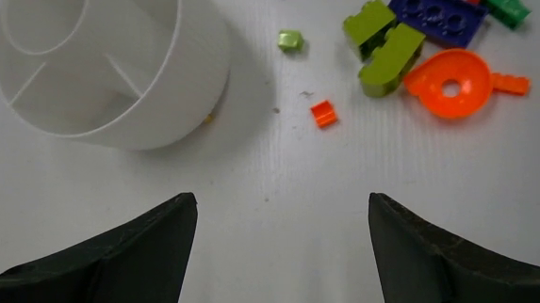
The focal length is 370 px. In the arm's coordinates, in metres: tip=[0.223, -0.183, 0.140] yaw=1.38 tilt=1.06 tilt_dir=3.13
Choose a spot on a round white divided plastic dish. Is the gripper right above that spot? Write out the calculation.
Round white divided plastic dish: pixel (116, 64)
Where the gripper would land: (339, 206)
Offset right in the image ≈ -0.119 m
Offset up in the image ≈ 0.088 m
Image right, in the arm's axes = (cos(yaw), sin(yaw)) = (cos(1.38), sin(1.38)) = (0.190, 0.982)
Image up, in the arm's axes = (-sin(yaw), cos(yaw)) = (-0.982, 0.190)
Move = offset right × image right + offset up × image up = -0.119 × (0.190, 0.982) + 0.088 × (-0.982, 0.190) = (-0.109, -0.100) m
Target = tip + move = (0.223, -0.183) + (-0.109, -0.100) = (0.114, -0.283) m
Distance to move = √((-0.109)² + (-0.100)²) = 0.148 m
Lined up (within 0.02 m)? 0.148 ≥ 0.02, so no
